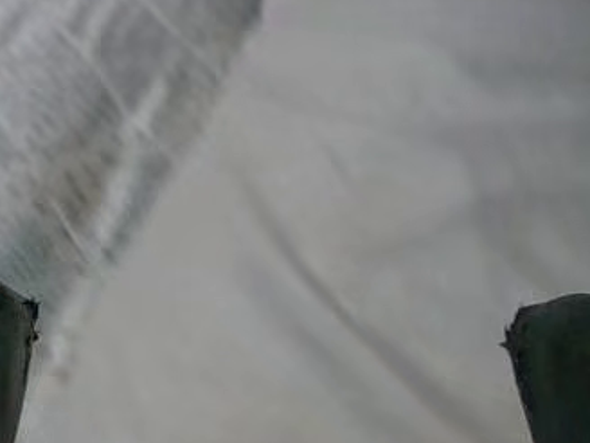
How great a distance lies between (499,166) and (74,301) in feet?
0.767

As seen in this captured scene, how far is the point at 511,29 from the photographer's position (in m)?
0.363

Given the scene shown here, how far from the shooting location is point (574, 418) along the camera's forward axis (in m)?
0.090

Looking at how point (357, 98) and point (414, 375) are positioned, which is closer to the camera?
point (414, 375)

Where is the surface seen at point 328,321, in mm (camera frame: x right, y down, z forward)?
(10, 31, 224)

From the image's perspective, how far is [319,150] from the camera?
0.949ft

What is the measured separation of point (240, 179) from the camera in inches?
11.42

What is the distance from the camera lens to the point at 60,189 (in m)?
0.450

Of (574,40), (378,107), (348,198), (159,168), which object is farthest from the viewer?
(159,168)

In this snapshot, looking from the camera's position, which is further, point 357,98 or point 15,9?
point 15,9

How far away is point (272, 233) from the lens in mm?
257

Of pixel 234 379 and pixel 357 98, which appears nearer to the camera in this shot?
pixel 234 379

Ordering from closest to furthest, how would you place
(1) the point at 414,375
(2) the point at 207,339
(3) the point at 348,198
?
(1) the point at 414,375 → (2) the point at 207,339 → (3) the point at 348,198

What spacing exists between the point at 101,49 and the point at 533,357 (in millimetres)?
533

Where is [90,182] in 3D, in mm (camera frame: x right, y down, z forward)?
(-131, -24, 465)

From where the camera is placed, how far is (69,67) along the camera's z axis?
547 mm

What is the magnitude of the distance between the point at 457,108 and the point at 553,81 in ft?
0.168

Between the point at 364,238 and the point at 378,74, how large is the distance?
106 mm

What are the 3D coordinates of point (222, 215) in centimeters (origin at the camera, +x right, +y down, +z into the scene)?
(-2.8, -0.2, 27.7)

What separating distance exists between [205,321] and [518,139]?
0.137 meters

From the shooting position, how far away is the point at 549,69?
332mm

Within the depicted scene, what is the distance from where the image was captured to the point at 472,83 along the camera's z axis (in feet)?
1.034

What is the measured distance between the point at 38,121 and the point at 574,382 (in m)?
0.461
